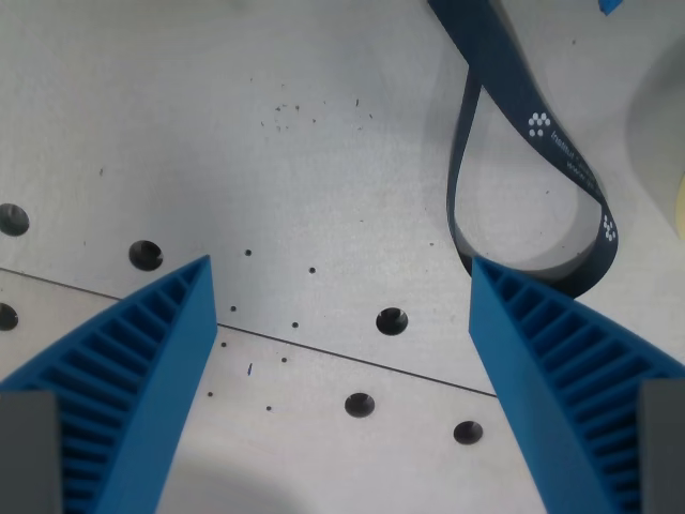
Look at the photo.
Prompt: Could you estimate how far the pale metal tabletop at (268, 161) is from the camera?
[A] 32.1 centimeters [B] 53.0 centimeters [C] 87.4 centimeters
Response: [A]

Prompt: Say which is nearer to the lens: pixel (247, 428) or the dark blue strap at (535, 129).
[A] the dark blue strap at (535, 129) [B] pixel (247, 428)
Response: [A]

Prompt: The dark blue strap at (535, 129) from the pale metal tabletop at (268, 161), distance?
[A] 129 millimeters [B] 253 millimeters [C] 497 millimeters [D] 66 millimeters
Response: [A]

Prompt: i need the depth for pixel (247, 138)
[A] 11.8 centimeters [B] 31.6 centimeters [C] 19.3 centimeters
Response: [B]

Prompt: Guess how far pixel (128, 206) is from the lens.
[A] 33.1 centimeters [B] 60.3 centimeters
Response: [A]

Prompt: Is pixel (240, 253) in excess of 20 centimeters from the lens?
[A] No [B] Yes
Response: [B]

